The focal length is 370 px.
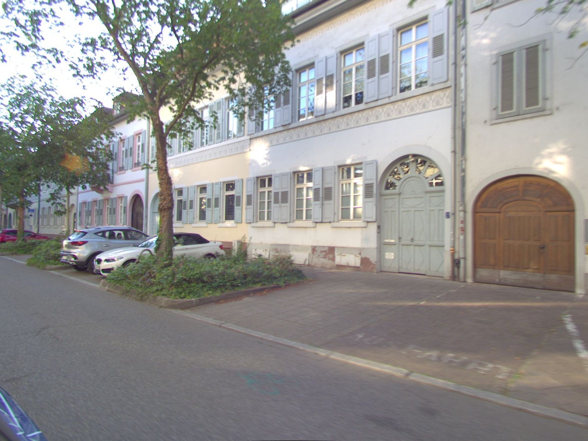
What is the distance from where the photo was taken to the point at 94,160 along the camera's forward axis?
1685 centimetres

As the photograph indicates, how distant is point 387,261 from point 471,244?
2704mm

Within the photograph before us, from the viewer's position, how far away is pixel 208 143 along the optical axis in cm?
1862

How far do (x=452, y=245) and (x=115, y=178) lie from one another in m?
24.5

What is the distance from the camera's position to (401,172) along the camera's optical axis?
11.5 m

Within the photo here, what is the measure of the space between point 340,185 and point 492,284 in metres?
5.83

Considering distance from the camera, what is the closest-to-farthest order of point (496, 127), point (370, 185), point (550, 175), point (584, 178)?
point (584, 178)
point (550, 175)
point (496, 127)
point (370, 185)

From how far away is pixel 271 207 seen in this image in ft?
49.9

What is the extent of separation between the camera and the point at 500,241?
9.52 m

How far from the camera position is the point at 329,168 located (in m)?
13.2

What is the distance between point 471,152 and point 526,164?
1.35 meters

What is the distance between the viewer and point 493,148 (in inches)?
374

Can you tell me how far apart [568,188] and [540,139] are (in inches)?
51.0

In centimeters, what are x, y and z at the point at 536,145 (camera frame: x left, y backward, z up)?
(-589, -887, 177)

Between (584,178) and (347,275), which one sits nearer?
(584,178)

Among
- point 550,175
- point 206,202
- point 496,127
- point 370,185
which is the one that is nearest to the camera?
point 550,175

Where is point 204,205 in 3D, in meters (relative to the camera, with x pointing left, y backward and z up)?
(4.63, -19.07, 0.74)

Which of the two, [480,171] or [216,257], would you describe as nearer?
[480,171]

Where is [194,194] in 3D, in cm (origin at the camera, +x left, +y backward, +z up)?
(529, -1946, 133)

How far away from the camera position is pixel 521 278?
30.1 ft

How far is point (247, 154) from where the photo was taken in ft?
54.1

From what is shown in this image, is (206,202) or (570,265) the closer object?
(570,265)

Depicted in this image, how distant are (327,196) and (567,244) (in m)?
7.09
